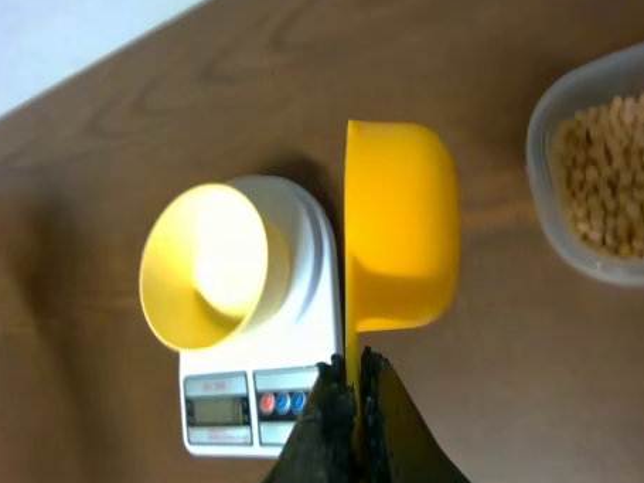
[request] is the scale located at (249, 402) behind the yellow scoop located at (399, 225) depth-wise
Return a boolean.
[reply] true
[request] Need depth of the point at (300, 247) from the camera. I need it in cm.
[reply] 34.3 cm
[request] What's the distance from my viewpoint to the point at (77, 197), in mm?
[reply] 577 mm
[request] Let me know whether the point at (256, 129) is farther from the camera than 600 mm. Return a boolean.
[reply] false
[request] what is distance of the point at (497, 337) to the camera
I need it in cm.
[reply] 29.5 cm
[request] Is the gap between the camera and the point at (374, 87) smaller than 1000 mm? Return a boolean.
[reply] true
